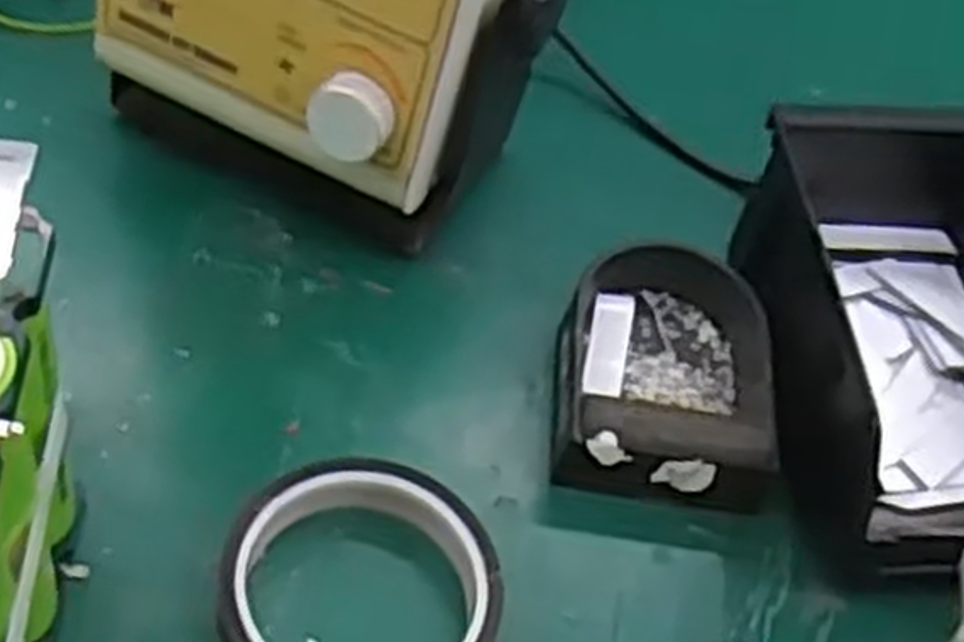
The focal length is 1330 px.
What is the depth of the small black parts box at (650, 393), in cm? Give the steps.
Edge pixels: (664, 244), (664, 497)
True size ≈ 9.6 cm
Size in pixels = 497 − 244 = 253 px
Depth = focal length × true size / size in pixels = 1330 × 9.6 / 253 = 50.5 cm
